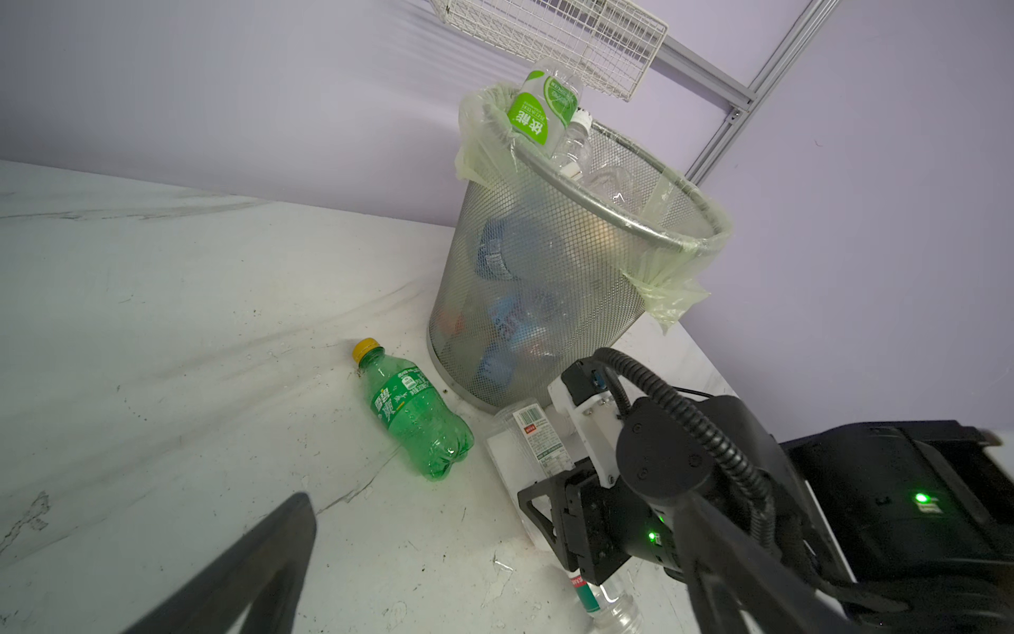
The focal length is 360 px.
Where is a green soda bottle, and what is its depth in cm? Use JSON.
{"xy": [428, 428], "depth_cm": 34.4}
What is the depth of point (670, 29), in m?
0.600
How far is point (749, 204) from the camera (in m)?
0.760
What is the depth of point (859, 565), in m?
0.171
